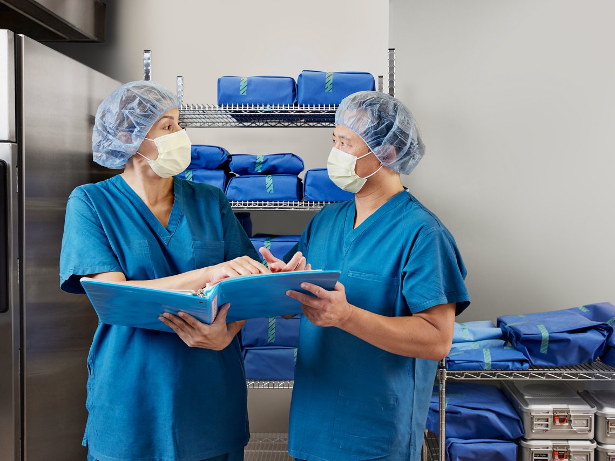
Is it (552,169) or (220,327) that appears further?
(552,169)

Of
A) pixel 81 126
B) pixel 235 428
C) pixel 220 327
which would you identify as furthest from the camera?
pixel 81 126

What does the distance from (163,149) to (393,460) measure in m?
1.05

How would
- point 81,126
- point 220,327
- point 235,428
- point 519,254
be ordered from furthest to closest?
point 519,254 → point 81,126 → point 235,428 → point 220,327

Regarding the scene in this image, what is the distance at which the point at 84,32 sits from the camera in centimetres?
262

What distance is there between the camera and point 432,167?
108 inches

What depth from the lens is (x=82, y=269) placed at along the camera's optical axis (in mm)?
1265

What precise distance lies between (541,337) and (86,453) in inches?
80.9

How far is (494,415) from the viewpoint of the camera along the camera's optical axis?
2179 mm

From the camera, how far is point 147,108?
147 centimetres

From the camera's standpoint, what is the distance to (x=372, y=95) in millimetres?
1612

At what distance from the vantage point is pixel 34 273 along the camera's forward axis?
1.95 m

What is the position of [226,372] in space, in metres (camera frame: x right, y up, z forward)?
(-0.22, -0.39, 1.44)

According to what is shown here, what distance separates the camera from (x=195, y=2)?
2.81 metres

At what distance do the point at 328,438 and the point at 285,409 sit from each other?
5.12 ft

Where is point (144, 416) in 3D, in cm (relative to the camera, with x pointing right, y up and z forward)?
(-42, -48, 134)

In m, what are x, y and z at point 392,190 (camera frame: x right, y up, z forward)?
(0.26, 0.12, 1.57)

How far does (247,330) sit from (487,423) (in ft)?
3.65

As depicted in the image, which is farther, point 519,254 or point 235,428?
point 519,254

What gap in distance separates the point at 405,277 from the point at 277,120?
144cm

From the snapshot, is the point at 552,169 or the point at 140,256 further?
the point at 552,169

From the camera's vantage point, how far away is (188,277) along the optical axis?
4.10 ft

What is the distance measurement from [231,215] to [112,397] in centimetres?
59
